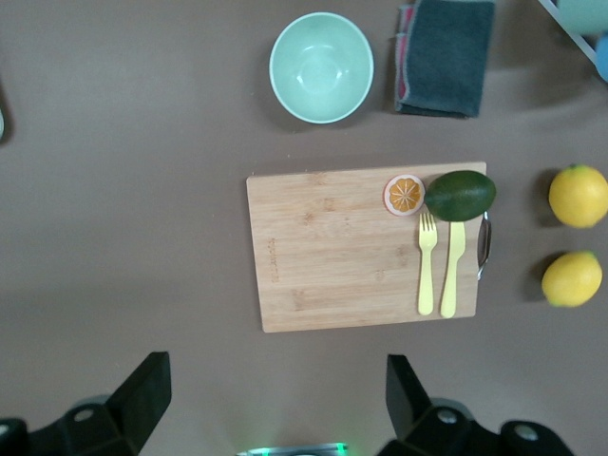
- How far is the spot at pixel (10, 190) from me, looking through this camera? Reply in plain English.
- The estimated depth of the spot at pixel (10, 190) from the camera is 51 centimetres.
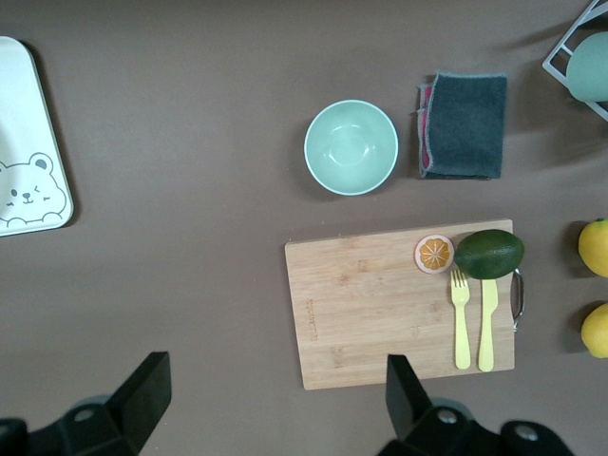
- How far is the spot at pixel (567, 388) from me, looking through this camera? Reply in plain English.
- The estimated depth of the spot at pixel (567, 388) from the camera is 58 centimetres.
